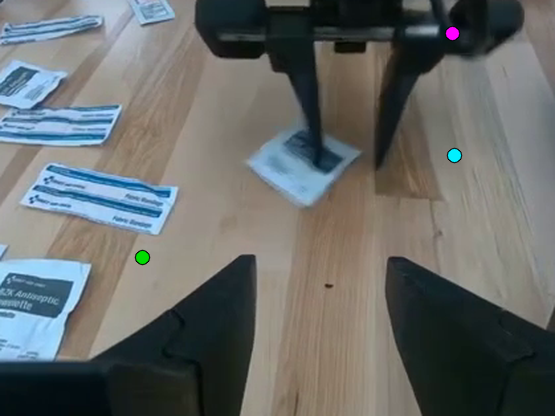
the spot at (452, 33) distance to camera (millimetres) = 231
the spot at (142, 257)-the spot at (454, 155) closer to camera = spot at (142, 257)
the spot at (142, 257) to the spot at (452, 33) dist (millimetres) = 208
